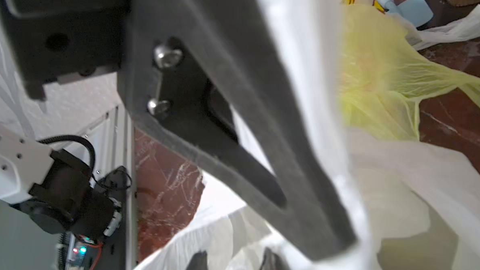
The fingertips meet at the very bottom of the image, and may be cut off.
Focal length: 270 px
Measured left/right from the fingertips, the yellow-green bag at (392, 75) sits 0.178 m to the right.
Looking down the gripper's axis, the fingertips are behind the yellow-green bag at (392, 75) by 0.230 m.
